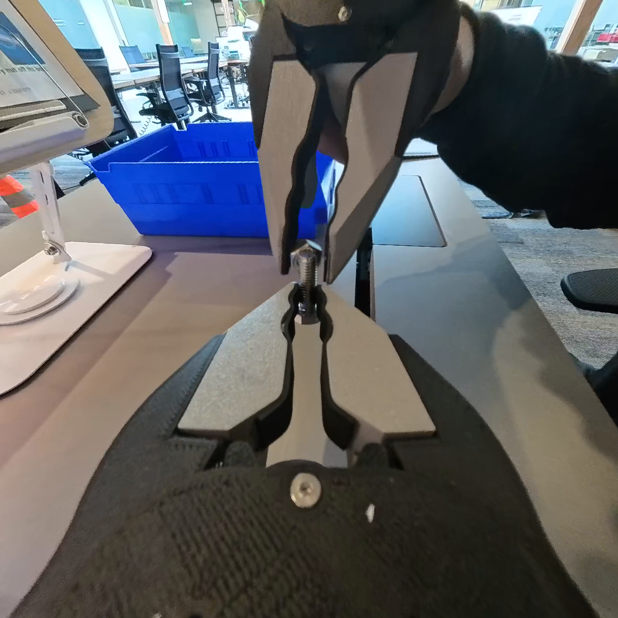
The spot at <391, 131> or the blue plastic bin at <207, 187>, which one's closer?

spot at <391, 131>

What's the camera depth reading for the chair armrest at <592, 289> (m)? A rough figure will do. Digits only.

0.36

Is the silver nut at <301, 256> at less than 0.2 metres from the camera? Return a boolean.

true

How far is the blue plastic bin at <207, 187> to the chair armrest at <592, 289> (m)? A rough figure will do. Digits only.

0.53

